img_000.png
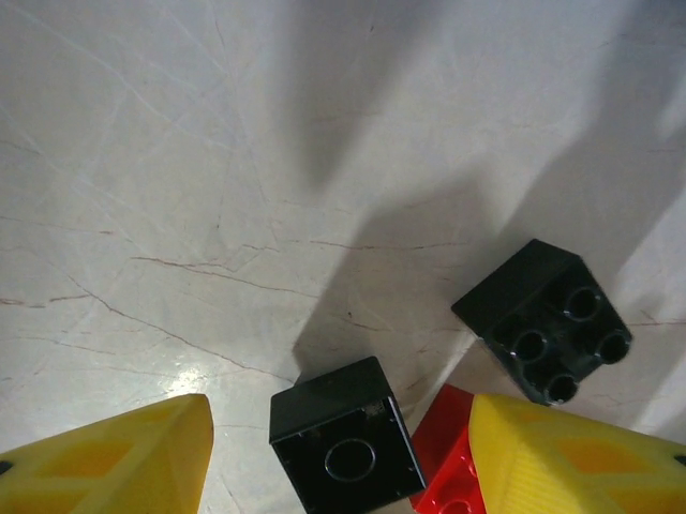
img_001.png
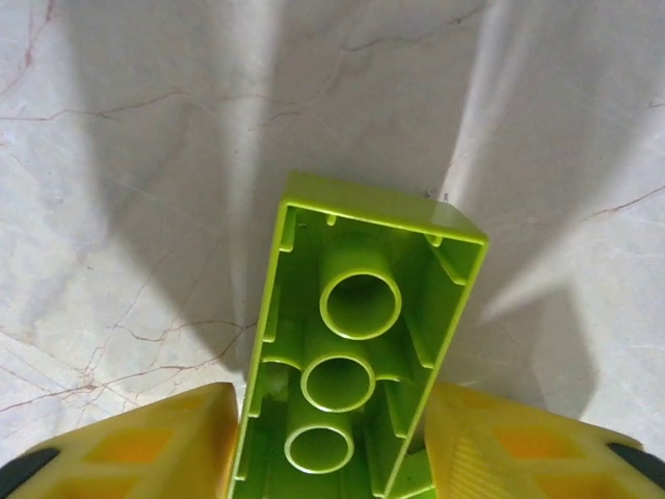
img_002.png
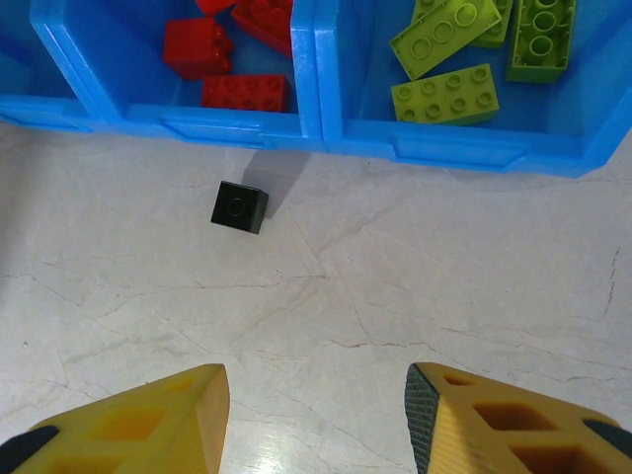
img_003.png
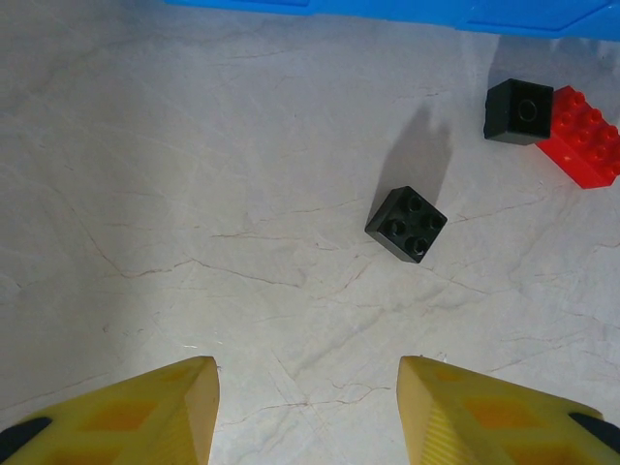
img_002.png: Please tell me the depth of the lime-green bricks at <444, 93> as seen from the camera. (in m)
0.255
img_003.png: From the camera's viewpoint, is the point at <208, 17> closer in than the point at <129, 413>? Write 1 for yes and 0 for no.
0
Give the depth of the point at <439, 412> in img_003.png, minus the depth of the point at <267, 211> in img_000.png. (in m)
-0.042
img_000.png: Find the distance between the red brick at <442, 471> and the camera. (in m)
0.113
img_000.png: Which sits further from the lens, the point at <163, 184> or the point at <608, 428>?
point at <163, 184>
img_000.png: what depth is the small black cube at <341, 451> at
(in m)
0.104
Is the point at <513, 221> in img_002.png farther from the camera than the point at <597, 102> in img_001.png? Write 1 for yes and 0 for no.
1
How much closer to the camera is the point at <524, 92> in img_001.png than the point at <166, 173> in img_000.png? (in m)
0.029
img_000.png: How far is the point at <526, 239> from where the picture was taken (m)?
0.119
